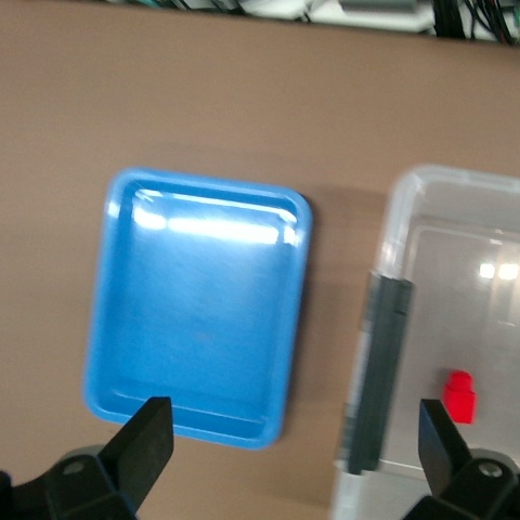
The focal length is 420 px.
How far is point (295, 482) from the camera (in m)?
0.553
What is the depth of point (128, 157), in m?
0.561
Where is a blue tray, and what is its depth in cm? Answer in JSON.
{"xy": [194, 304], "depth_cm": 55.8}
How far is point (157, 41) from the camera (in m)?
0.553
